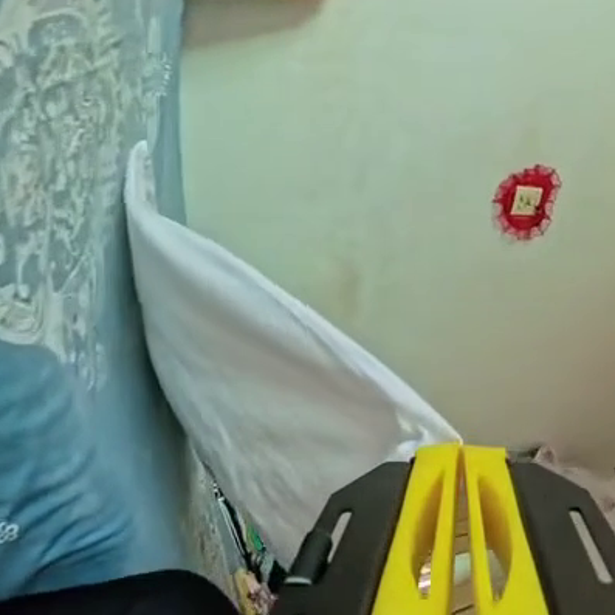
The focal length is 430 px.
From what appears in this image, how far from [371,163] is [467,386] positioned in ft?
3.27

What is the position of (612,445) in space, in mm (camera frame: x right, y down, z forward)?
(1976, 803, 2258)

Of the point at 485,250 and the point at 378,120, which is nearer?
the point at 378,120

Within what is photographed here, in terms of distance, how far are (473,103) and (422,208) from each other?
33.1cm

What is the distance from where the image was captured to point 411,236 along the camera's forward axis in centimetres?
130.7

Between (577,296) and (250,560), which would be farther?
(577,296)

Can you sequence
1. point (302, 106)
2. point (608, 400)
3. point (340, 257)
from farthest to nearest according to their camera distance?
point (608, 400) > point (340, 257) > point (302, 106)

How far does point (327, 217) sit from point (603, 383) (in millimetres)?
1680

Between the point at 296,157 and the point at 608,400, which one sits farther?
the point at 608,400

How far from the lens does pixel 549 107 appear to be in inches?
44.96

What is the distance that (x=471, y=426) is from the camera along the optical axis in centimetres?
182.3

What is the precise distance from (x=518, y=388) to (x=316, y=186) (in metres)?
1.25

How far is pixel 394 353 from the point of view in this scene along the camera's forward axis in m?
1.53

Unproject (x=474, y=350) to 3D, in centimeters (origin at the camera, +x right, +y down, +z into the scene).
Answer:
(63.2, 14.7, 159.1)

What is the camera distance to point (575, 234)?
1.38 meters

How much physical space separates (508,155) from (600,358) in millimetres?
1189

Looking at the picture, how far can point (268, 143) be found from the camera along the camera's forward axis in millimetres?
1102

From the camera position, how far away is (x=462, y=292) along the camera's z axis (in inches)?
56.85

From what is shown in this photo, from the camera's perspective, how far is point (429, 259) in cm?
135.8

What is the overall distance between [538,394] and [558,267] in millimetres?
690

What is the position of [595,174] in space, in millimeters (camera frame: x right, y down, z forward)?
(898, -521, 1267)

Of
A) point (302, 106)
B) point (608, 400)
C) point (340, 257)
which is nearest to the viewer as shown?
point (302, 106)

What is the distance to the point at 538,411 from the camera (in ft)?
6.18
